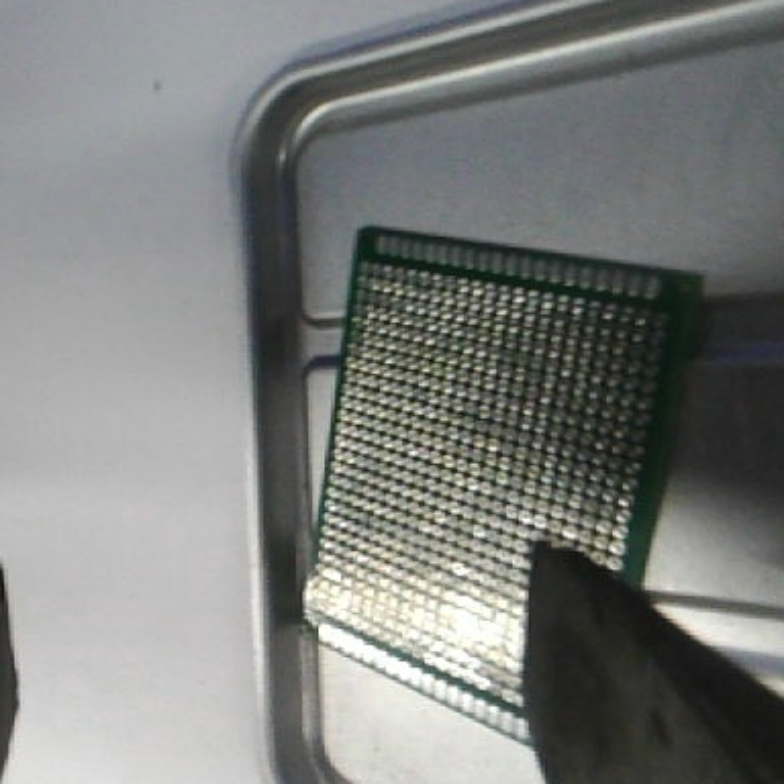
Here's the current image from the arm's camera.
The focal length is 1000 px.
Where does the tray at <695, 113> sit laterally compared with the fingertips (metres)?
About 0.062 m to the right.
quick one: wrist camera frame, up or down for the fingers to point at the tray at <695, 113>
Up in the wrist-cam view.
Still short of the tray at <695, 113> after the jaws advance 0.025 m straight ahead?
yes
